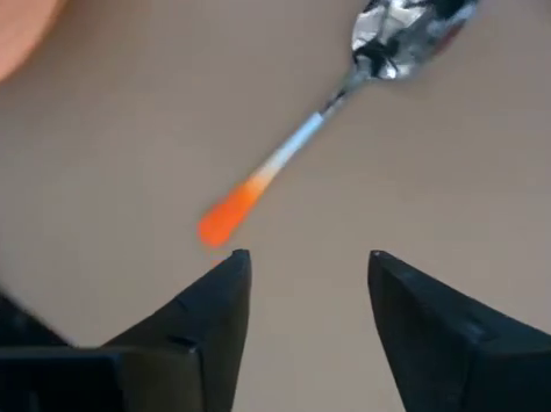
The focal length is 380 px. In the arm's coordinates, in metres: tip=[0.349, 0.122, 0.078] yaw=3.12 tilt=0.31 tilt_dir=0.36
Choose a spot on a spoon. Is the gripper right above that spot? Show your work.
Spoon: pixel (308, 134)
Spot straight below the gripper: (354, 172)
Gap right in the picture ≈ -0.021 m
Gap up in the picture ≈ 0.019 m
Picture right, in the arm's axes = (cos(yaw), sin(yaw)) = (cos(3.12), sin(3.12)) = (-1.000, 0.022)
Picture up, in the arm's axes = (-sin(yaw), cos(yaw)) = (-0.022, -1.000)
Move = gap right · picture right + gap up · picture up = -0.021 · (-1.000, 0.022) + 0.019 · (-0.022, -1.000) = (0.021, -0.019) m
New position = tip + move = (0.349, 0.122) + (0.021, -0.019) = (0.370, 0.103) m
Length of the move = √(0.021² + (-0.019)²) = 0.028 m
Lined up (within 0.02 m)? 0.028 ≥ 0.02, so no
